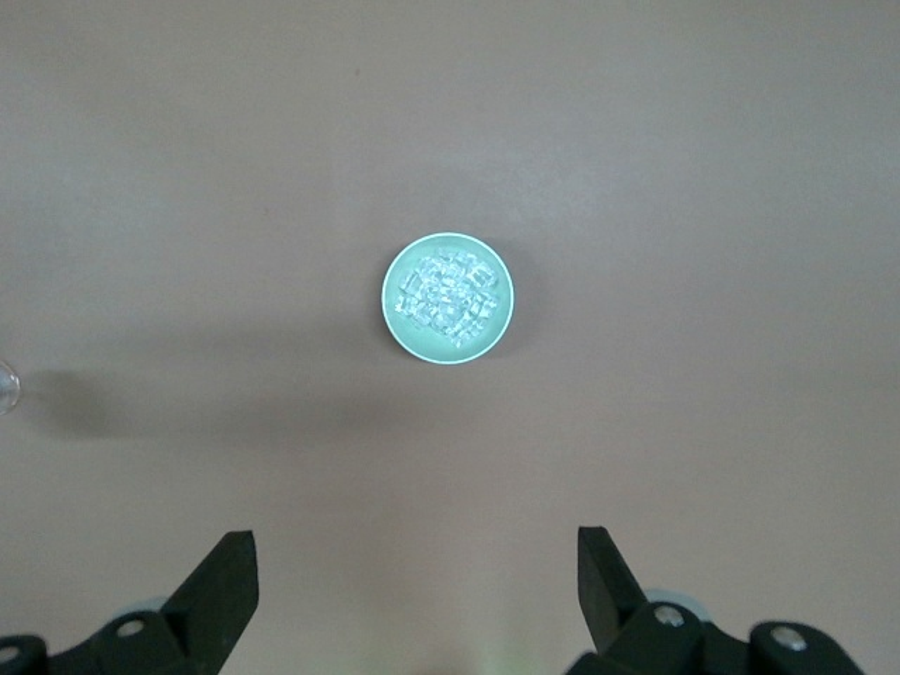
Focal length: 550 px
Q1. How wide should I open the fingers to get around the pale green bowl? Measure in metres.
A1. 0.136

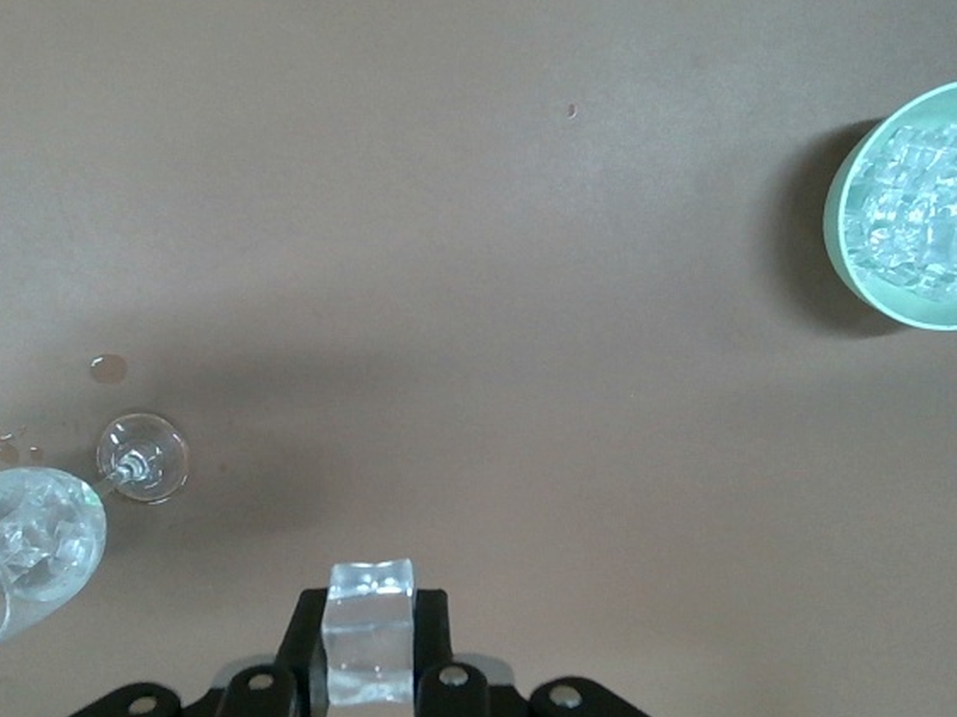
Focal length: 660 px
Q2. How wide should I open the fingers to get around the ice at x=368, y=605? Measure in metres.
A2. 0.019

